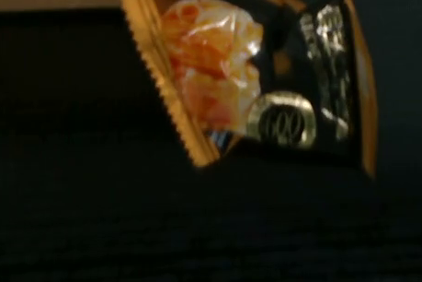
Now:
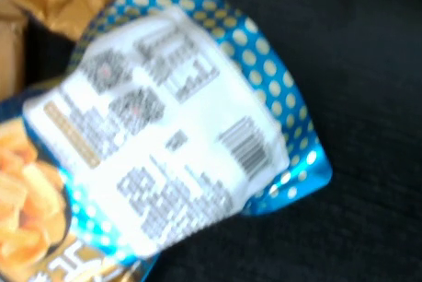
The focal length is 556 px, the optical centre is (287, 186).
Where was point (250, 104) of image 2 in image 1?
out of view
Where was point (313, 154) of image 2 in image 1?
out of view
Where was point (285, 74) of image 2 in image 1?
out of view
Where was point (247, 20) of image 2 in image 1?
out of view
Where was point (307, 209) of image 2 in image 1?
out of view
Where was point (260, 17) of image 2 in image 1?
out of view
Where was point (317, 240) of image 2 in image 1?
out of view
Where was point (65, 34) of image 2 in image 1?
out of view
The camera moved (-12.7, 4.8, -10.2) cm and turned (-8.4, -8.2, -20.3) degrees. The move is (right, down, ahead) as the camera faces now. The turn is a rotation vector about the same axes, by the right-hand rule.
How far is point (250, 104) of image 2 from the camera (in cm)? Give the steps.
In image 1: out of view, so can't triangulate
Estimated depth ≈ 26.3 cm
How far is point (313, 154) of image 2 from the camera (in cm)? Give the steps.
In image 1: out of view, so can't triangulate
Estimated depth ≈ 29.9 cm
